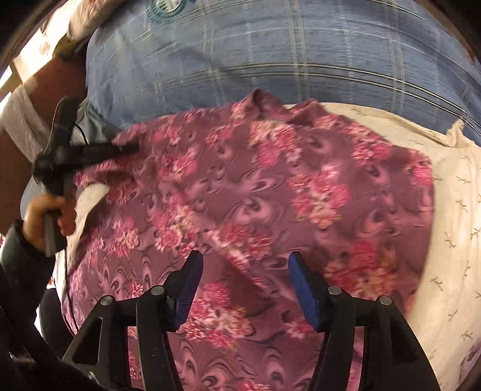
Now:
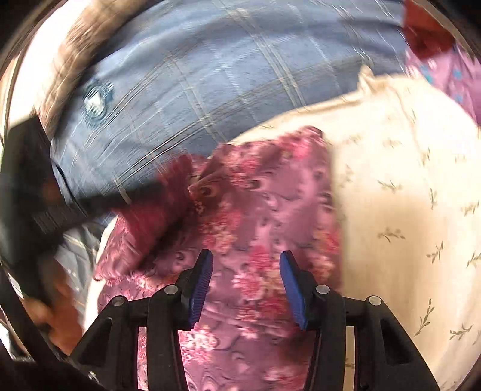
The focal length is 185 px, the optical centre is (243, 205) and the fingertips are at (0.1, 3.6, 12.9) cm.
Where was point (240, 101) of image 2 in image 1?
[346, 70]
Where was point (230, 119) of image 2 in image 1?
[325, 81]
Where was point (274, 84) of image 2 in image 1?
[385, 79]
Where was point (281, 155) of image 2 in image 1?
[406, 163]
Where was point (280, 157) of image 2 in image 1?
[404, 164]
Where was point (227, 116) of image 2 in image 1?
[324, 76]
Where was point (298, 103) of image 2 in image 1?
[396, 108]
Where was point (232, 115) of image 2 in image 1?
[329, 79]
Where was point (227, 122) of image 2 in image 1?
[321, 82]
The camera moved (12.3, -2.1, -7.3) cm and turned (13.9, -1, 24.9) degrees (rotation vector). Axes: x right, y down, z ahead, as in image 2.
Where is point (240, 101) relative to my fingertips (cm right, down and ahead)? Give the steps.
Same point in image 1: (346, 70)
Lens distortion: too large to triangulate
Depth by eye ≈ 28.1 cm
Right of the camera ≈ -0.6 cm
Down from the camera ≈ -17.8 cm
Offset = (right, down, depth) − fingertips = (-0.6, -17.8, 28.1) − (0.1, 3.6, 12.9) = (-0.7, -21.4, 15.2) cm
Between the fingers? no
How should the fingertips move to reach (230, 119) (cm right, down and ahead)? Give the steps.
Same point in image 1: (325, 81)
Lens distortion: too large to triangulate
Depth by eye ≈ 30.3 cm
Right of the camera ≈ -2.5 cm
Down from the camera ≈ -15.1 cm
Offset = (right, down, depth) − fingertips = (-2.5, -15.1, 30.3) − (0.1, 3.6, 12.9) = (-2.6, -18.7, 17.4) cm
Between the fingers? no
